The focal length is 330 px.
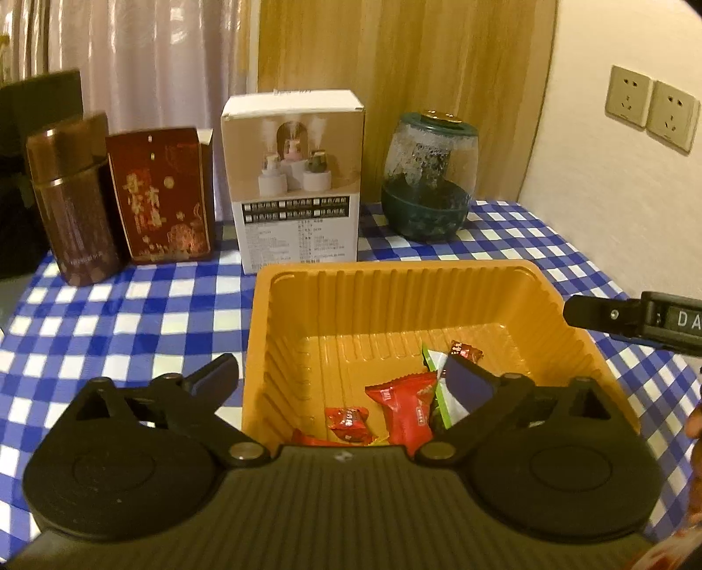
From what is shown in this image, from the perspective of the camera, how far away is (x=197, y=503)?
0.139 ft

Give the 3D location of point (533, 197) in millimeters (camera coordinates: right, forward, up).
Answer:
(386, 563, 159)

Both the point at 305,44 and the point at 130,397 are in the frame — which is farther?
the point at 305,44

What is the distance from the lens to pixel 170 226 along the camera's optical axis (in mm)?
336

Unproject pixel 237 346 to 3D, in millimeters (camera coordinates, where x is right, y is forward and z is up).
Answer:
(-96, 285, -63)

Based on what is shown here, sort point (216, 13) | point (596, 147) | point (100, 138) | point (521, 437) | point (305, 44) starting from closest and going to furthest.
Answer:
point (521, 437), point (100, 138), point (305, 44), point (596, 147), point (216, 13)

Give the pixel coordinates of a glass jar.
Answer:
[428,175]

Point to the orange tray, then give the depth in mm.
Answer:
(478, 280), 296 mm

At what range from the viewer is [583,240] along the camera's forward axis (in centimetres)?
46.1

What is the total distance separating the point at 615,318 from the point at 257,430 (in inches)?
7.94

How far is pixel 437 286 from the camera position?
0.294 m

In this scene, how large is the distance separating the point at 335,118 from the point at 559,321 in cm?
27.8

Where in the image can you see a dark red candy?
(464, 350)

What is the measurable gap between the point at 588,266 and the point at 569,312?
1.275 ft

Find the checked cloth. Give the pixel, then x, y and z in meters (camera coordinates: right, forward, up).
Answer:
[131,316], at (-0.222, 0.292, -0.041)

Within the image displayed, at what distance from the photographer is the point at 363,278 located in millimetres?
281

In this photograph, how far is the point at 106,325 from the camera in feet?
0.907

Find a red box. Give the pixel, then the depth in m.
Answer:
[162,197], 0.313 m

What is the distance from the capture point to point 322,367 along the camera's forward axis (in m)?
0.275

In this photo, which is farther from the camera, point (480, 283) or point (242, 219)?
point (242, 219)

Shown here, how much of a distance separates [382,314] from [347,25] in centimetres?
36.6

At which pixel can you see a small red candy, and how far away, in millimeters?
(348,418), 216 millimeters

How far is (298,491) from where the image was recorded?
0.049 meters
